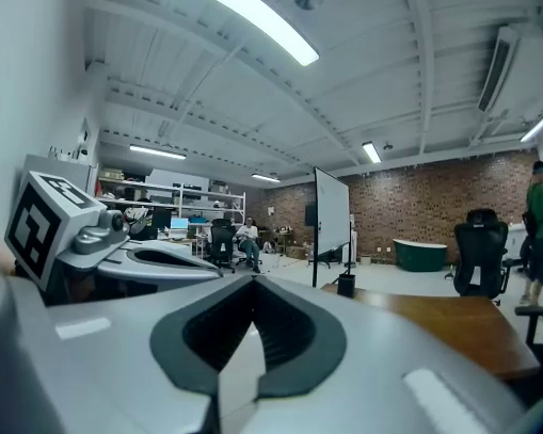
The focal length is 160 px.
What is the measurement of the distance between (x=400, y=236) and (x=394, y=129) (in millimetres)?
2541

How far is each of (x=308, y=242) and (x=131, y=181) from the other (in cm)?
497.6

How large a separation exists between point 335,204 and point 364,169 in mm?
3105

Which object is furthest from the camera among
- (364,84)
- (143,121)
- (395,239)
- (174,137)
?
(395,239)

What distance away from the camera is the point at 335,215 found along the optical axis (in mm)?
1938

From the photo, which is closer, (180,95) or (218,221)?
(180,95)

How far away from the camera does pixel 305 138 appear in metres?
3.182

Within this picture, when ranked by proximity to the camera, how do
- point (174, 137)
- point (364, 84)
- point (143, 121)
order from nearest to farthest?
point (364, 84) < point (143, 121) < point (174, 137)

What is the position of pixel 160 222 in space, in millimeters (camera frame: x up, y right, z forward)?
(-156, -2192, 2782)

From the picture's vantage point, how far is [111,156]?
8.508 ft

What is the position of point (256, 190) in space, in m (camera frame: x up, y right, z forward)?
(1.064, -0.594, 6.327)

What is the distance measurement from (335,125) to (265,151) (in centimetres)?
161.5

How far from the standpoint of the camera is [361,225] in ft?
13.867

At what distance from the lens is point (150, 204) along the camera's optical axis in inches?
115.79

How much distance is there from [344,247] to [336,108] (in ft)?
11.055

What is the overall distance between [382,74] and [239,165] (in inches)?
169.42

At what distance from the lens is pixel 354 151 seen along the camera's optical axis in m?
3.726

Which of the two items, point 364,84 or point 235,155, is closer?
point 364,84

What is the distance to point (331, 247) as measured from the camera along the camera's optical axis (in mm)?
1824

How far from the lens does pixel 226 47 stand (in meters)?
0.977

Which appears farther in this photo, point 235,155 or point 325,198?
point 235,155

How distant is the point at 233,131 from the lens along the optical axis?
2817 millimetres

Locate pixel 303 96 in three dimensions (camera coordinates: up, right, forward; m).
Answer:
(1.705, 0.494, 1.911)
